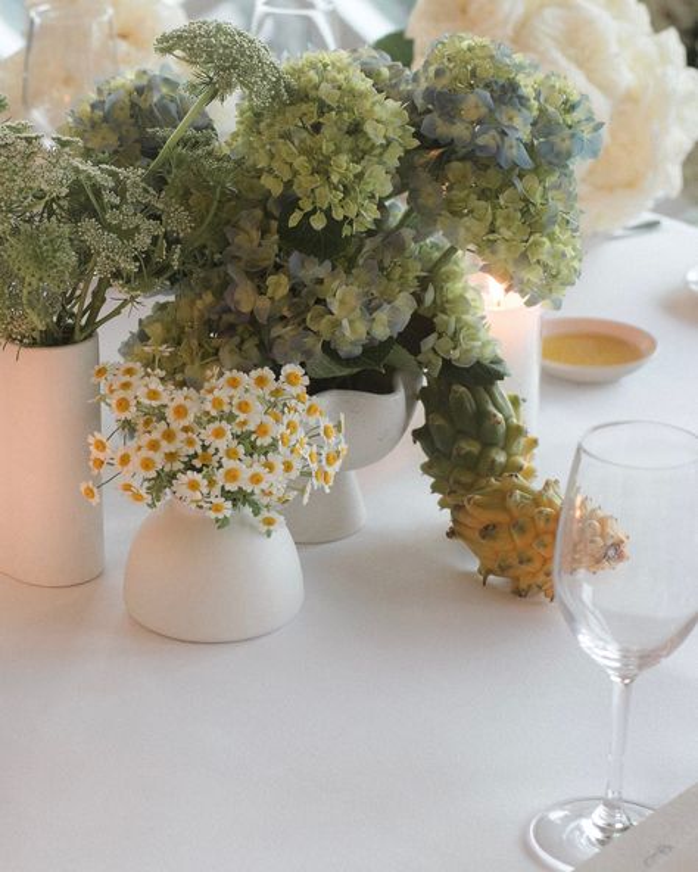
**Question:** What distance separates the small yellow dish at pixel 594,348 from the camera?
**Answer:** About 174.9 cm

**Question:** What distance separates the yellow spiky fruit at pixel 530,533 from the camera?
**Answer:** About 138.8 cm

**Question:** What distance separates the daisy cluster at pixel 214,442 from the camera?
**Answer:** About 129.1 cm

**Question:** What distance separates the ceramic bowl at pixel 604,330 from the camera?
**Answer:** About 177.1 cm

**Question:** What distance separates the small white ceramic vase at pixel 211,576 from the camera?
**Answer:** About 134.6 cm

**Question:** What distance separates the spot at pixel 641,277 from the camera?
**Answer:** About 192.7 cm

